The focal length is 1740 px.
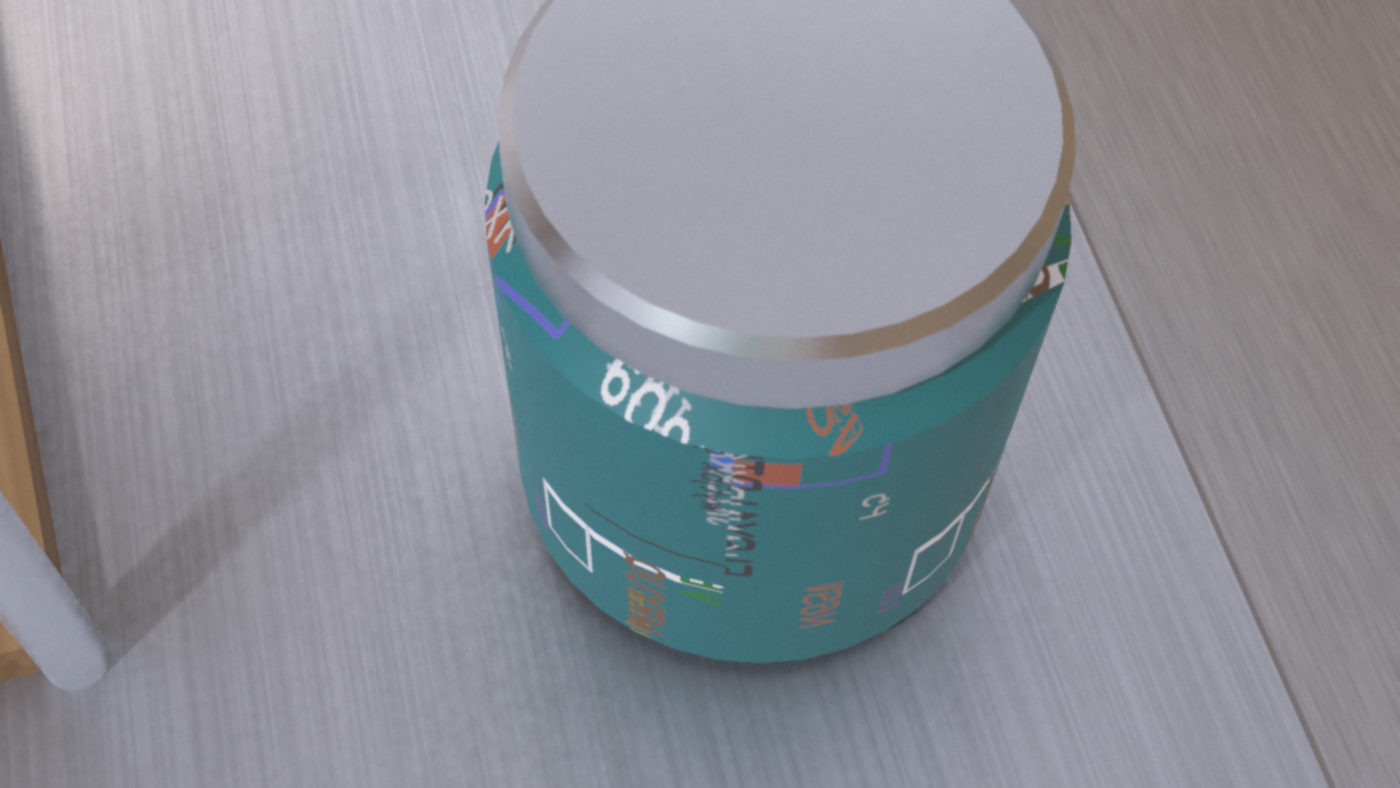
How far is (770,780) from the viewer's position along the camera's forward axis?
27.2 centimetres

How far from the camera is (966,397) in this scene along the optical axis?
0.22 meters

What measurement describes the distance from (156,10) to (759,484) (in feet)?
0.63

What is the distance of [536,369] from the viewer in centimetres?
23.0

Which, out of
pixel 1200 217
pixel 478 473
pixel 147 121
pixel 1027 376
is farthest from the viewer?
pixel 1200 217

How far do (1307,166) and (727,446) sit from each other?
4.476 feet

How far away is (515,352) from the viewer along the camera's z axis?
0.24 metres

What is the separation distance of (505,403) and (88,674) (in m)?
0.08

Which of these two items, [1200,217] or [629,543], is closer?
[629,543]

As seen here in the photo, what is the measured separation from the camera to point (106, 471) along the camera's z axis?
29.7 cm

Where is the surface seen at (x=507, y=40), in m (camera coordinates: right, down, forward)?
(-0.038, -0.070, 0.347)

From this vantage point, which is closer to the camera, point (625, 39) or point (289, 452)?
point (625, 39)

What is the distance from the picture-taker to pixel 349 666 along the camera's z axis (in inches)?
11.02

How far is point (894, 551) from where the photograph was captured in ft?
0.82

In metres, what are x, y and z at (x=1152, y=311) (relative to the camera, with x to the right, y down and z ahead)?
(0.361, -0.066, 1.390)

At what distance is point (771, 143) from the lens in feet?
0.71

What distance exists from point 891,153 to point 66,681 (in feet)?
0.51
